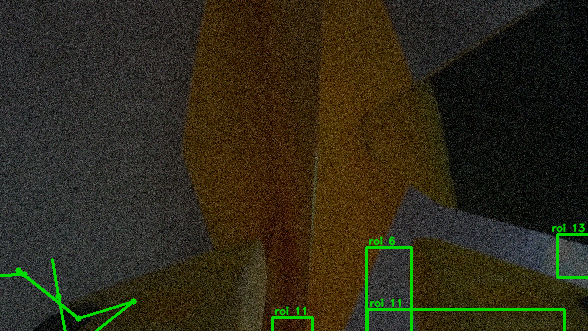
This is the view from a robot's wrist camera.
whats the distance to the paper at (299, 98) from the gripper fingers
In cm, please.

About 5.5 centimeters.

